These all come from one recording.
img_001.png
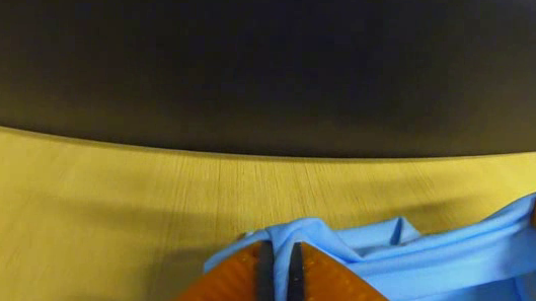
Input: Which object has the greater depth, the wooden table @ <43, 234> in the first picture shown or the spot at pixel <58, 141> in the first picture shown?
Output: the spot at pixel <58, 141> in the first picture shown
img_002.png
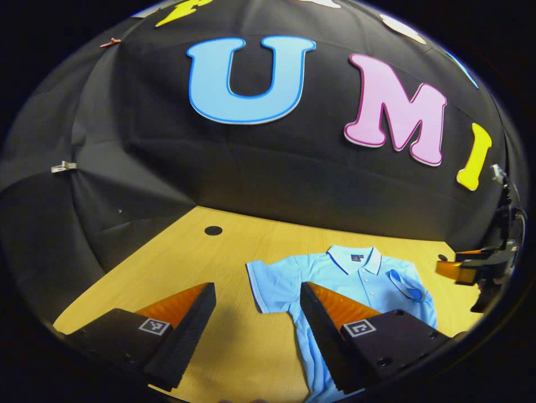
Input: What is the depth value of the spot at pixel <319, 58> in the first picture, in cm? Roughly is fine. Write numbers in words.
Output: twenty centimetres
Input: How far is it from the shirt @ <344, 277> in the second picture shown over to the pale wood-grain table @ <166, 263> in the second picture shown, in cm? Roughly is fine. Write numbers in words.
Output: forty-two centimetres
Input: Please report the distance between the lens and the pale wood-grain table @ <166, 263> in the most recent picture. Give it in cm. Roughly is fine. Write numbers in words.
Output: thirty-three centimetres
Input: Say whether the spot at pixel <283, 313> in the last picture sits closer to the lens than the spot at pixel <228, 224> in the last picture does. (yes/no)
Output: yes
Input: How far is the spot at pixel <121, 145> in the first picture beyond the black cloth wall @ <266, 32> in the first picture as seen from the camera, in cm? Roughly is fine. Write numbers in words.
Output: eleven centimetres
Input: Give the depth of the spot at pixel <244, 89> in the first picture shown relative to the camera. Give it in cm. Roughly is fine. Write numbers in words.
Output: twenty-two centimetres
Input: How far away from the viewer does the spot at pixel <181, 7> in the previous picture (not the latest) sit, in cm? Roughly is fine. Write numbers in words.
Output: sixteen centimetres
